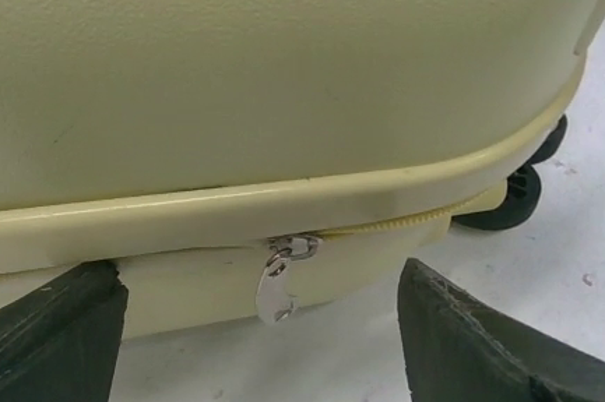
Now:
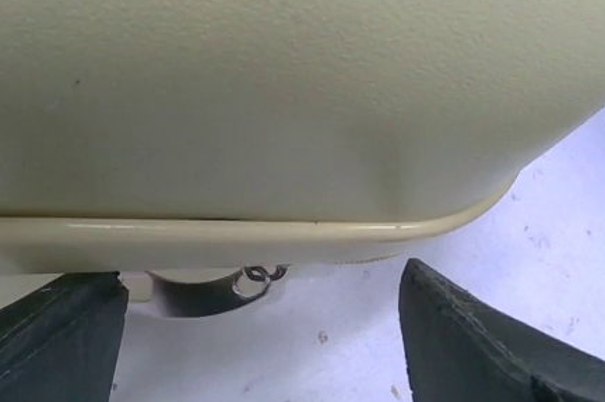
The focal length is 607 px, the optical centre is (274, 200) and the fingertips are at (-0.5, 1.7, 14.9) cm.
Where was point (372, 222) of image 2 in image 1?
[375, 171]
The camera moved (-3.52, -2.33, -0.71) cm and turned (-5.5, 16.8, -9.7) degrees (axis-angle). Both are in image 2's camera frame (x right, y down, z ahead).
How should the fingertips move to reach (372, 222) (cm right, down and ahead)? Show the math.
Match in image 1: (375, 171)
Lens distortion: small
Without the rotation = (375, 171) rotated by (5.5, -16.8, 9.7) degrees = (205, 115)
Parallax in x = 205 − 372 = -167 px
Pixels from centre = 205 − 274 = -69 px
Depth = (focal length × move right − pixels from centre × move ahead) ÷ parallax = (607 × (-3.52) − (-69) × (-0.71)) ÷ (-167) = (-2136.64 − 48.99) ÷ (-167) = -2185.63 ÷ (-167) = 13.1 cm
Right of the camera = (x − centre x) × depth ÷ focal length = (372 − 274) × 13.1 ÷ 607 = 2.1 cm
Down from the camera = (y − centre y) × depth ÷ focal length = (222 − 200) × 13.1 ÷ 607 = 0.5 cm
From the fingertips = (right, down, depth) − fingertips = (2.1, 0.5, 13.1) − (-0.5, 1.7, 14.9) = (2.6, -1.2, -1.8) cm
If I closed now, would that point be between the fingertips? no
